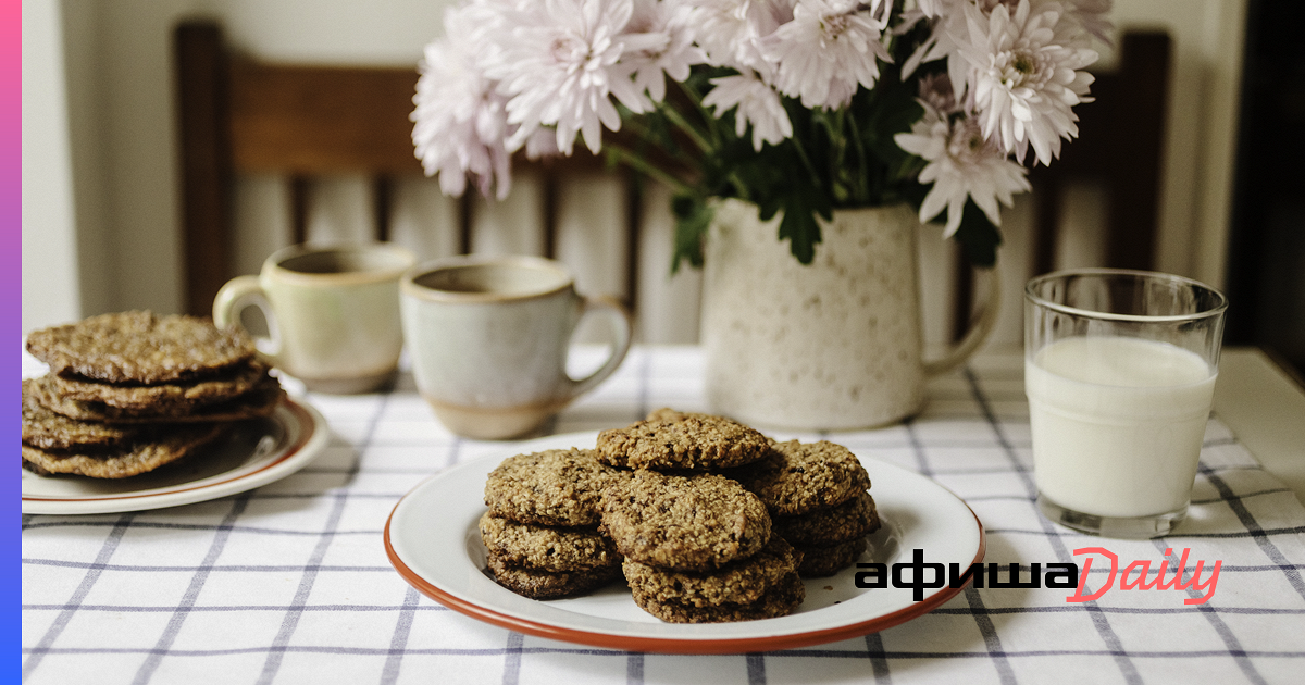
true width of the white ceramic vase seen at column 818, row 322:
0.132 meters
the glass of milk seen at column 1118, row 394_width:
0.076 meters
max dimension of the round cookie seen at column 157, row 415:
0.102 meters
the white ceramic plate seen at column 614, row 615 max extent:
0.220 meters
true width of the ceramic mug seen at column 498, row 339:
0.104 meters
